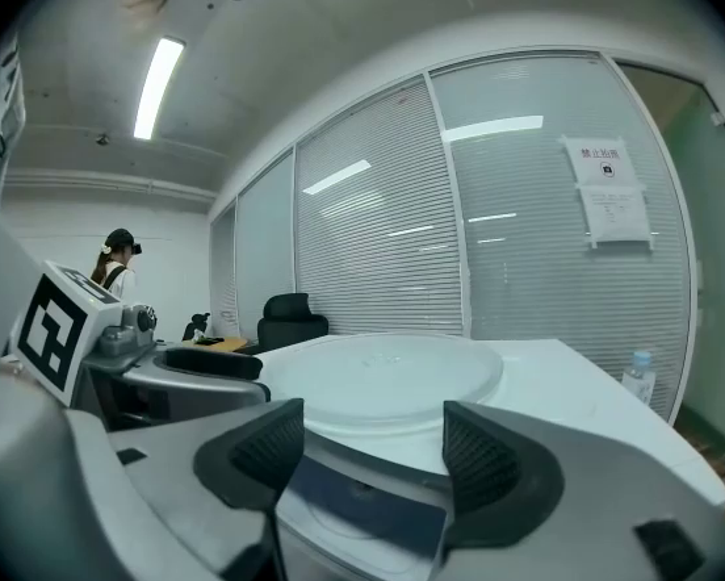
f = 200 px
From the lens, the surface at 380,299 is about 0.97 meters away.
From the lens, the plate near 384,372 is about 0.21 meters away.
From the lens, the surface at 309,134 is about 1.28 meters away.
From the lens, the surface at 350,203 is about 1.08 meters away.
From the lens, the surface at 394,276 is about 0.93 meters away.
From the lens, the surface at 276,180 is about 1.50 meters away.
